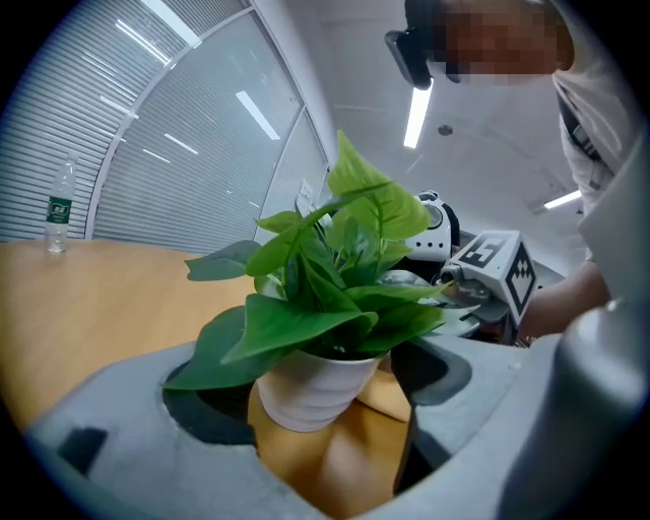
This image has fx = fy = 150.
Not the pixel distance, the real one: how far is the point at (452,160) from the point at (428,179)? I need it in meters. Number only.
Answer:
0.681
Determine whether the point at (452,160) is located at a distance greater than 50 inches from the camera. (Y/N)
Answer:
Y
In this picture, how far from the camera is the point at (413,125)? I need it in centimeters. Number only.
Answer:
153.1
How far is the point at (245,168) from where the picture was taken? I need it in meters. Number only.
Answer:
0.958
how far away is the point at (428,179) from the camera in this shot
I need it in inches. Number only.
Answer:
110.6
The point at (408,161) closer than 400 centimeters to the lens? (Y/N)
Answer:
Y
